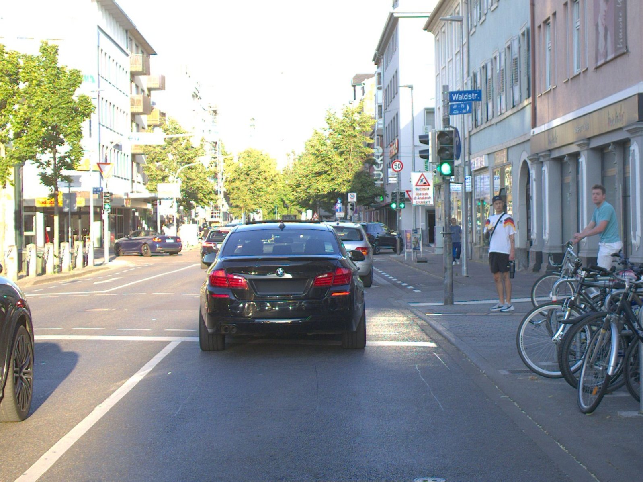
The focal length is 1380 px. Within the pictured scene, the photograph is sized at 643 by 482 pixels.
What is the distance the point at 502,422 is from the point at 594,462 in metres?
1.74

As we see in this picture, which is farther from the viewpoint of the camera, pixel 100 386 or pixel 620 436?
pixel 100 386

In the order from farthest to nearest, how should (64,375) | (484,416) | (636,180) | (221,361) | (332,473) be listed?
(636,180) > (221,361) > (64,375) > (484,416) > (332,473)

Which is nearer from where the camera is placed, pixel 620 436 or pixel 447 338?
pixel 620 436

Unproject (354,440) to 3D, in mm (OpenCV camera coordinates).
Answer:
(226, 1370, 9512)

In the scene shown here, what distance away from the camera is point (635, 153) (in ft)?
94.4

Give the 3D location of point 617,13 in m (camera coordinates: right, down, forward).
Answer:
(6.22, -4.74, 28.81)

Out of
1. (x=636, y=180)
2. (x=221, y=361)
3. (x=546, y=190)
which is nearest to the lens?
(x=221, y=361)

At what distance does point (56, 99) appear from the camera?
43.4 metres

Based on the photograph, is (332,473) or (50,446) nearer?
(332,473)

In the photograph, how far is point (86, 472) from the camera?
8291 millimetres

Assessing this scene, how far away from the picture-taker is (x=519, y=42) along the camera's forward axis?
4381cm

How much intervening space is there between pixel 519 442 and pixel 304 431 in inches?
61.3

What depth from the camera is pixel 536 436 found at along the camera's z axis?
379 inches

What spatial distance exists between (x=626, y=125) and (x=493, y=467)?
68.2 feet

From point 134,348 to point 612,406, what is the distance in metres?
7.40

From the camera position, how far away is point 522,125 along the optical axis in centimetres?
4295

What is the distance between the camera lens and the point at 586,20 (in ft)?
108

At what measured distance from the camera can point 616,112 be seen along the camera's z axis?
28919 mm

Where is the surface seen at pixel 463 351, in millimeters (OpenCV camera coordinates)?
(1603, 1236, 15500)

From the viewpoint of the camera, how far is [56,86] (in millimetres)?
43733

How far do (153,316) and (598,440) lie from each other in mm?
12759

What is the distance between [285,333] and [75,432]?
4.93 metres
